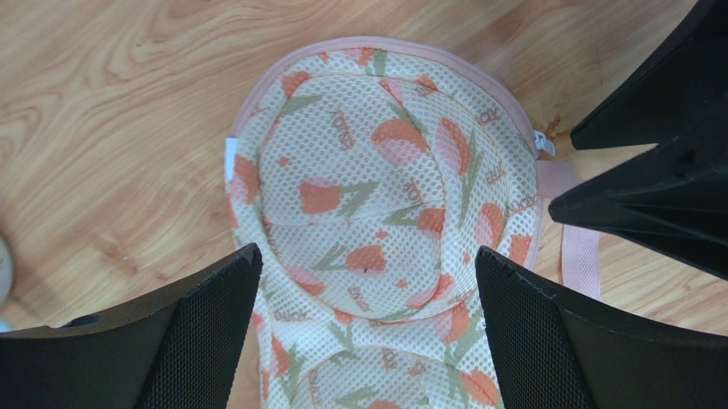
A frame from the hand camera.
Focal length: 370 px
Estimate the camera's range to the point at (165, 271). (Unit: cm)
approx. 24.3 cm
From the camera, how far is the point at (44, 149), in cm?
approx. 22.9 cm
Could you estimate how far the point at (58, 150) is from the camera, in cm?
approx. 22.8 cm
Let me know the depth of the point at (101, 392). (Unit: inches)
approx. 2.4 in
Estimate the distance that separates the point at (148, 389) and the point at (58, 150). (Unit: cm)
approx. 22.8 cm
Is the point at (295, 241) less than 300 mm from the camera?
yes
